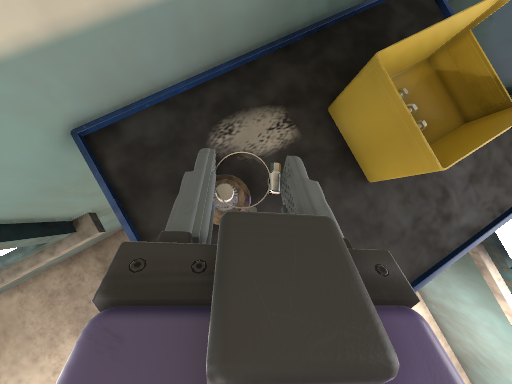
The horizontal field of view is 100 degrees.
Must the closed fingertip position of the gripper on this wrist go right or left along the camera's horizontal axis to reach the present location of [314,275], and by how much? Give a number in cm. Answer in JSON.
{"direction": "right", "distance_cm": 1.7}

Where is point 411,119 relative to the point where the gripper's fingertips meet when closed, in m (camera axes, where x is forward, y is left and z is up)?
(0.081, -0.175, 0.063)

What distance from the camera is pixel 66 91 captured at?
24.1cm

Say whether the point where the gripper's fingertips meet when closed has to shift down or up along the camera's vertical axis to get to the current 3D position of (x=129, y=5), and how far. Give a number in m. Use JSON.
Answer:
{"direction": "up", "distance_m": 0.151}

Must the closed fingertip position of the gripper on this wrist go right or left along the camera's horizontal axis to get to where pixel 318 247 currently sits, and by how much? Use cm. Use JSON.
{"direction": "right", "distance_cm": 1.9}

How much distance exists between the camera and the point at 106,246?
116.6cm

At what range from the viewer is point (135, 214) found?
306mm

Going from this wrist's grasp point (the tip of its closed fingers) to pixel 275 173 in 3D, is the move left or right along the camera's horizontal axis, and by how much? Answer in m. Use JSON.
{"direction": "right", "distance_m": 0.019}

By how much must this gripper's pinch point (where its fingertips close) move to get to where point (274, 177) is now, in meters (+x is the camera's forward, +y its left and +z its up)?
(0.003, -0.018, -0.006)

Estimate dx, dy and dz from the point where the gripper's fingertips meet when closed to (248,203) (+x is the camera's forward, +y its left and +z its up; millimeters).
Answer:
(127, 5, -32)

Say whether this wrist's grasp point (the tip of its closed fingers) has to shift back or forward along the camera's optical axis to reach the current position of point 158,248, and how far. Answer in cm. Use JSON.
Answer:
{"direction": "back", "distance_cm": 8.8}

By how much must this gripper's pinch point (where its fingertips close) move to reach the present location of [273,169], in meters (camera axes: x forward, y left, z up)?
(0.006, -0.018, 0.000)

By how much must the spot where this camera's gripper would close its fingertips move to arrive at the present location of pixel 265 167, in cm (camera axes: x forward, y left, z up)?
(0.7, -1.2, 0.2)

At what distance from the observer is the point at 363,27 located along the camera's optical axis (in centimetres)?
38.8

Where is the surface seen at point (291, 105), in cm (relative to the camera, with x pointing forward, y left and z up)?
(35.4, -5.8, 14.1)

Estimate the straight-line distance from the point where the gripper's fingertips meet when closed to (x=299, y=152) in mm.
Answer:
210

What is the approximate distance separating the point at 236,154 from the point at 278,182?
0.038 metres

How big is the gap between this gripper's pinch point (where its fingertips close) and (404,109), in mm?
202

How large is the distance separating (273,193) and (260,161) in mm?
27
